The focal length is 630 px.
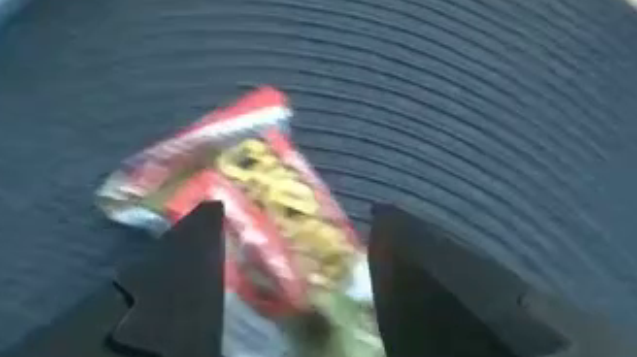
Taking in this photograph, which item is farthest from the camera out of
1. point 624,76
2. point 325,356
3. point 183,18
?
point 624,76

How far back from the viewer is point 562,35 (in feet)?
0.629

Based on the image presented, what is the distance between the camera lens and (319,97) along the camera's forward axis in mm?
158

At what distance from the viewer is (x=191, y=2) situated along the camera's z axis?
0.154m

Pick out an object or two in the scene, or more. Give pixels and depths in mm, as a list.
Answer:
- red-and-green granola bar (267, 253): 122 mm

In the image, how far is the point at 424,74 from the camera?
171 millimetres

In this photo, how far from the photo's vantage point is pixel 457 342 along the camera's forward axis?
77 millimetres

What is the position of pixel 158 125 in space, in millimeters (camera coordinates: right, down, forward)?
(-37, -12, 142)

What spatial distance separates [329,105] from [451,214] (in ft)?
0.130

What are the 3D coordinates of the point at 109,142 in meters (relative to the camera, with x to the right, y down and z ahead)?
(-0.047, -0.008, 0.137)

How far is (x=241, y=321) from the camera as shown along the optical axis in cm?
12.6

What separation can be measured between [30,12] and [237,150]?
6.3 centimetres

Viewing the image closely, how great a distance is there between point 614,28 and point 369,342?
135 millimetres

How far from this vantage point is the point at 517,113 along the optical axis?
176 millimetres

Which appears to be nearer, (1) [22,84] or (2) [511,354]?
(2) [511,354]

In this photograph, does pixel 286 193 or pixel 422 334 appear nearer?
pixel 422 334

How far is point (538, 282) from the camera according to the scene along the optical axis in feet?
0.530

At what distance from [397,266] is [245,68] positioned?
78 millimetres
